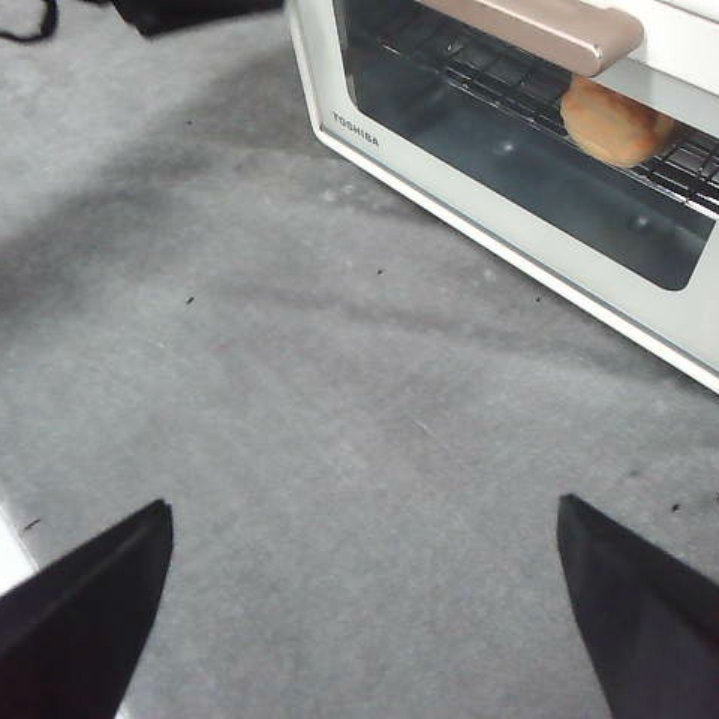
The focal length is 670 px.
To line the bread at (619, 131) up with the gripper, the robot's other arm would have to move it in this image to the left.
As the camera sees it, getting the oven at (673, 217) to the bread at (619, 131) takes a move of 7 centimeters to the left, 2 centimeters up and 10 centimeters back.
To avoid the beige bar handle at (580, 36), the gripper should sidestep left.
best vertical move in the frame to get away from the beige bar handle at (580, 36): down
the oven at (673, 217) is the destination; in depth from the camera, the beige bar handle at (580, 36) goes farther
